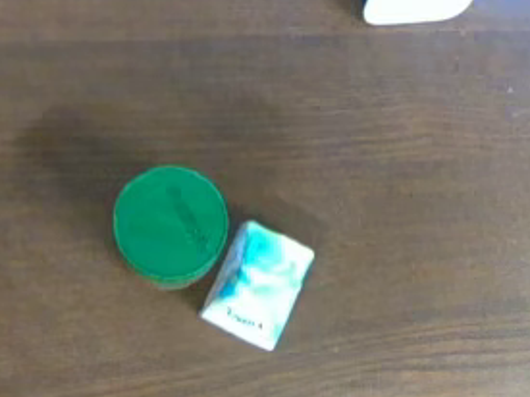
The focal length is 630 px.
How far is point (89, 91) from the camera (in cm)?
44.8
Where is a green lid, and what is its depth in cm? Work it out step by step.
Location: (170, 216)
Endpoints: (129, 182), (212, 265)
Size in the image = √((212 - 129)² + (265 - 182)²) = 117 px
Real size ≈ 6.8 cm
Distance from the camera = focal length × real size / size in the image = 630 × 6.8 / 117 = 36.6 cm
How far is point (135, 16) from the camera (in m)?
0.46
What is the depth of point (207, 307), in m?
0.42
